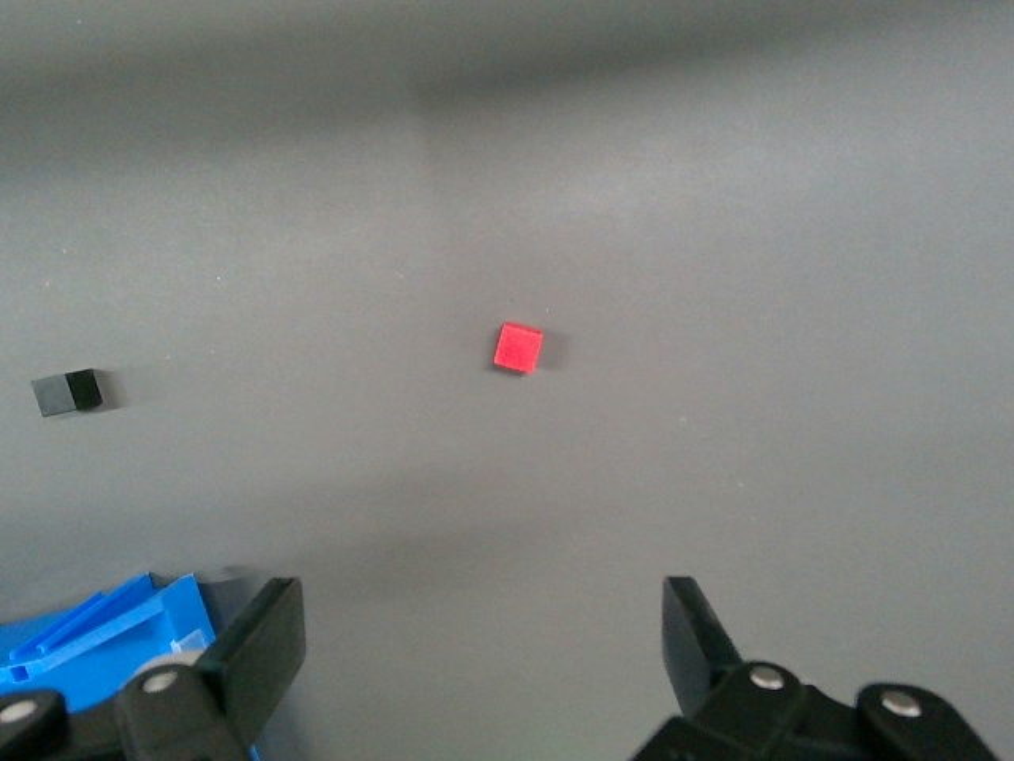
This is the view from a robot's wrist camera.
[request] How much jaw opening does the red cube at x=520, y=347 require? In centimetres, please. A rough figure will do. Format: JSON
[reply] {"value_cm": 4}
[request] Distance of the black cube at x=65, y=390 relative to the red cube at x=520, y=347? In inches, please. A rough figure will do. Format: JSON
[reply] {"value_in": 17}
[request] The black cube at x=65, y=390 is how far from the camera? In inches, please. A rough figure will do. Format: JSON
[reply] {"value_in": 23}
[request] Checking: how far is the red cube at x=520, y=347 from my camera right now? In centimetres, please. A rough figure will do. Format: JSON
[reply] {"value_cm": 55}
